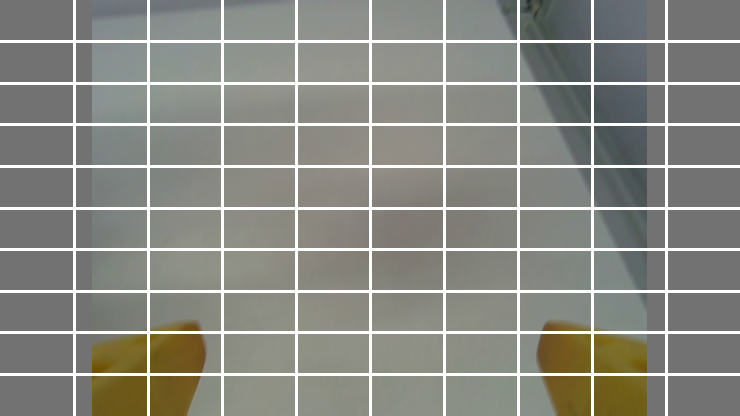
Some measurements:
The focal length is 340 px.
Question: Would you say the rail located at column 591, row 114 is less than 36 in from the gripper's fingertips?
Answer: Yes.

